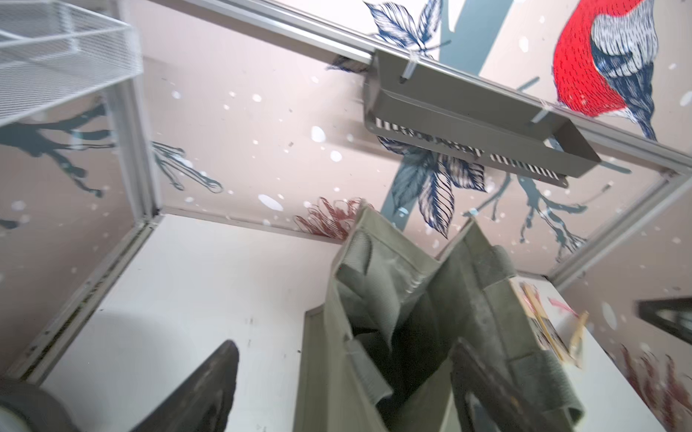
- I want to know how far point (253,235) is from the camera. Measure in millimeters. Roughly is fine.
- 584 mm.
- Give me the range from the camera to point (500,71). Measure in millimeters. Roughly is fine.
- 478 mm.
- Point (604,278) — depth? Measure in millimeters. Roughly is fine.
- 722 mm.
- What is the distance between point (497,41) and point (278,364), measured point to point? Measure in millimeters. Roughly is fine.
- 650 mm.
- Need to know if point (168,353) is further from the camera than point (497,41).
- No.
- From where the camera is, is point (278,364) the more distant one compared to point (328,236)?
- No.
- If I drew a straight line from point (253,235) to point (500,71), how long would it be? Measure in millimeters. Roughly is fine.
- 605 mm.
